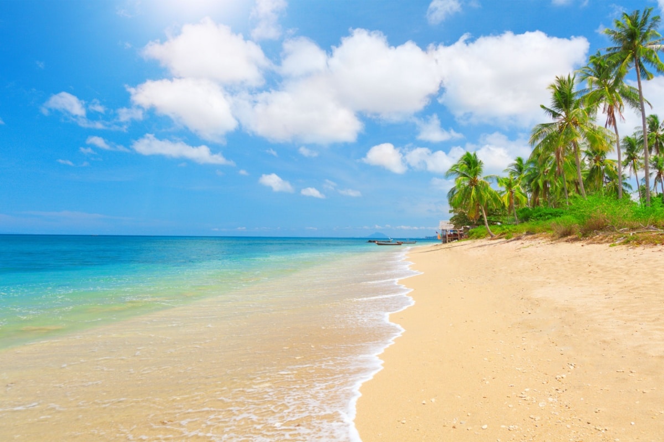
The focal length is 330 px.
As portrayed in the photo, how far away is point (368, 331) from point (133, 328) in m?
4.99

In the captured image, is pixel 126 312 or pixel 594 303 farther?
pixel 126 312

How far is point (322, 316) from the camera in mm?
7422

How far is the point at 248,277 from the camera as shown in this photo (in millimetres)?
15883

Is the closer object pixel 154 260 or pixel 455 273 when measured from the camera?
pixel 455 273

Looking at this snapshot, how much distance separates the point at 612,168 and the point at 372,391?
43.7 m

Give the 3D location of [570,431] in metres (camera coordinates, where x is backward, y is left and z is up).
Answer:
(-2.63, -1.92, -1.69)

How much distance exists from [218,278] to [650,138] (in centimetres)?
4397

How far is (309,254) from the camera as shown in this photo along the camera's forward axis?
121 ft

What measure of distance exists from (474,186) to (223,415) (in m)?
34.0

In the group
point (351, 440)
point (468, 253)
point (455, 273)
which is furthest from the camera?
point (468, 253)

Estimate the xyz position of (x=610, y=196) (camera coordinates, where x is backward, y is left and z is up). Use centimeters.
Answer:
(-1628, -1385, 123)

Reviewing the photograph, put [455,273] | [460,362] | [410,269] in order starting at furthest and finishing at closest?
[410,269]
[455,273]
[460,362]

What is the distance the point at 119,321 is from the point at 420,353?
693cm

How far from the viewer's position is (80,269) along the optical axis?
21.3 m

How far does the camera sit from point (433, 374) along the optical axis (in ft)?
13.1

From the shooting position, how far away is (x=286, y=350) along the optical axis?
521 centimetres

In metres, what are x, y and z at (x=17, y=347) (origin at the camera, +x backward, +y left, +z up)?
(-5.91, 5.69, -2.29)

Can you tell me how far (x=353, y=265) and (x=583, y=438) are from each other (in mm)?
19445

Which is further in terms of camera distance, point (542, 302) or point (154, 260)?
point (154, 260)

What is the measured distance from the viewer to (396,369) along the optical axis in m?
4.25

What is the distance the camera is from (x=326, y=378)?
4.11 metres

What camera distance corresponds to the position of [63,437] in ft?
10.0
